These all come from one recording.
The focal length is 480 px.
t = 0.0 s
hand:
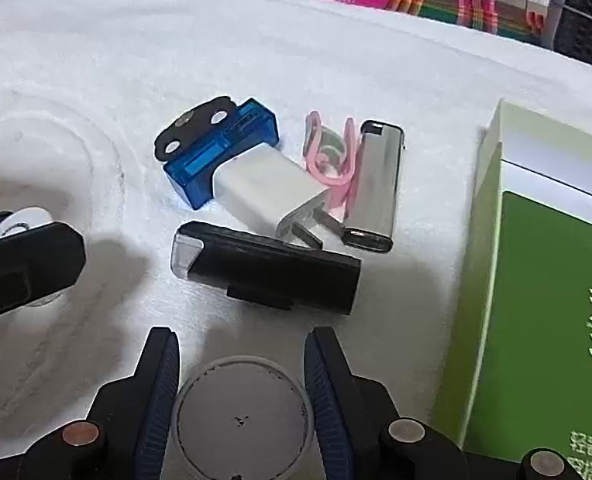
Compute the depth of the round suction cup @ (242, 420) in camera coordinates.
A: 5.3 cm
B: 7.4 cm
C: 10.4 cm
C: 10.4 cm
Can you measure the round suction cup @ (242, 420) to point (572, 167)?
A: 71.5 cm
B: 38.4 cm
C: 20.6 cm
C: 20.6 cm
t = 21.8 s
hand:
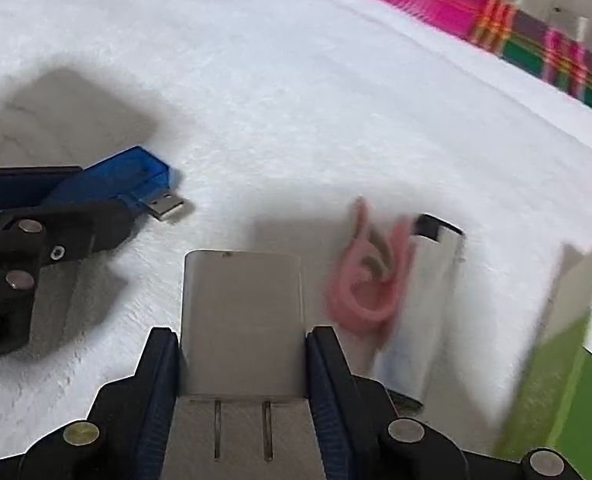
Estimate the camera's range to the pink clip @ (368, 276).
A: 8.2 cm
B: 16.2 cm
B: 16.2 cm
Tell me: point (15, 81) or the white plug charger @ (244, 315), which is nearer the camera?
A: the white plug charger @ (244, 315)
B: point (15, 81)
A: the white plug charger @ (244, 315)
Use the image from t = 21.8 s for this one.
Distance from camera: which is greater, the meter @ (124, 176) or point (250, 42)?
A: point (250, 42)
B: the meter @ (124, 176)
A: point (250, 42)
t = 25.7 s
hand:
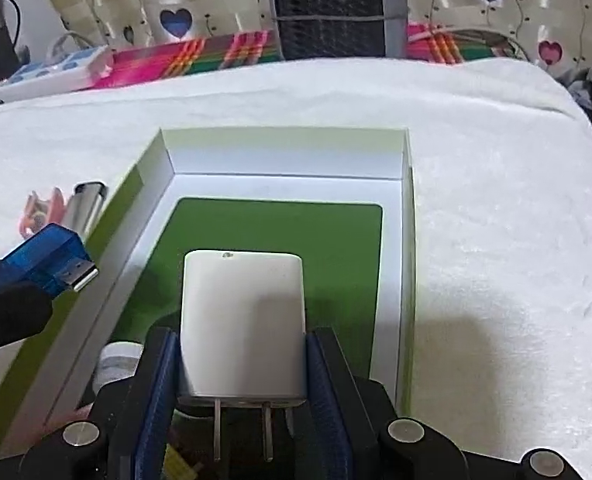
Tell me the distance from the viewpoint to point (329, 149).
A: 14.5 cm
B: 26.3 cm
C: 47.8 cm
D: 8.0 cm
B: 26.3 cm
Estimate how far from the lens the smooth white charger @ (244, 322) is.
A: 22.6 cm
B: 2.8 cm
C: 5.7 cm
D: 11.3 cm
D: 11.3 cm
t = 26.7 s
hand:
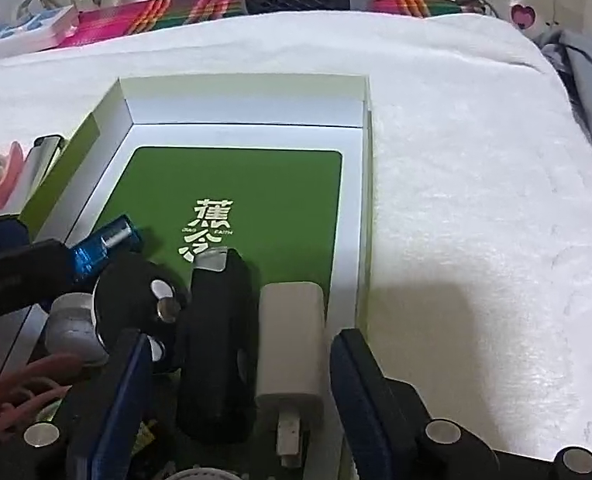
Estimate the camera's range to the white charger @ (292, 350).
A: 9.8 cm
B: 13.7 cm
B: 13.7 cm
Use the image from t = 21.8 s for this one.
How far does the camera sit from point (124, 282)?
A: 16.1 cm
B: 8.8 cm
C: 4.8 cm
A: 16.1 cm
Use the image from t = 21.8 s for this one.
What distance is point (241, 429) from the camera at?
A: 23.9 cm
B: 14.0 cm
B: 14.0 cm
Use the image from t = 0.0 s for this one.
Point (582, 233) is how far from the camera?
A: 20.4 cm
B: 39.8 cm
A: 20.4 cm
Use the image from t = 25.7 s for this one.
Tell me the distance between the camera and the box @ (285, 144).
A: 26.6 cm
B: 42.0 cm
A: 26.6 cm
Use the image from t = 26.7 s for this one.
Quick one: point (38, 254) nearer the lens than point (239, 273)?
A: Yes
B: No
A: Yes
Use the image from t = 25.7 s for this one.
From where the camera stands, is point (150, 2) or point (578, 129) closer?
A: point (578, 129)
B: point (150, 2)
A: point (578, 129)
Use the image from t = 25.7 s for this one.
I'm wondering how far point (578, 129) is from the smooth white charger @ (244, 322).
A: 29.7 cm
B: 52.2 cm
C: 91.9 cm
A: 29.7 cm
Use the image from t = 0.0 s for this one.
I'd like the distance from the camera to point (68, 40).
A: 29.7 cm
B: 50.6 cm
A: 29.7 cm
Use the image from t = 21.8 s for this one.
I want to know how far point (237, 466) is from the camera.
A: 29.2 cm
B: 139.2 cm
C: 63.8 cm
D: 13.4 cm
D: 13.4 cm
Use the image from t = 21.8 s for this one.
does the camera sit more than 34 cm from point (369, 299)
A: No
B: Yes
A: No
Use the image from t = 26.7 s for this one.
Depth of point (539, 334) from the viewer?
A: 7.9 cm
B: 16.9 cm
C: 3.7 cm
B: 16.9 cm
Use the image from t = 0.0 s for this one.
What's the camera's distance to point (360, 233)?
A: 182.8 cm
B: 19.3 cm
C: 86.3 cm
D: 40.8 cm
B: 19.3 cm
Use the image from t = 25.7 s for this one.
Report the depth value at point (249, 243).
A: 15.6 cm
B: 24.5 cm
B: 24.5 cm
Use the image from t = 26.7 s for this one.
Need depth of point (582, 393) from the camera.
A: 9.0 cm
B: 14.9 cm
B: 14.9 cm
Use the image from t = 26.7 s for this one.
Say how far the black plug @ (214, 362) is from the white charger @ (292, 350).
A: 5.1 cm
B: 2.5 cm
B: 2.5 cm
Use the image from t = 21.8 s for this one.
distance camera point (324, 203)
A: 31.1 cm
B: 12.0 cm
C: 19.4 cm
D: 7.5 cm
C: 19.4 cm
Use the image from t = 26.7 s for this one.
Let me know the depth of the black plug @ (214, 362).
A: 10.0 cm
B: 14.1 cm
B: 14.1 cm
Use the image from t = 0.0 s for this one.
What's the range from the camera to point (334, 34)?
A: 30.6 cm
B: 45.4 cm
A: 30.6 cm
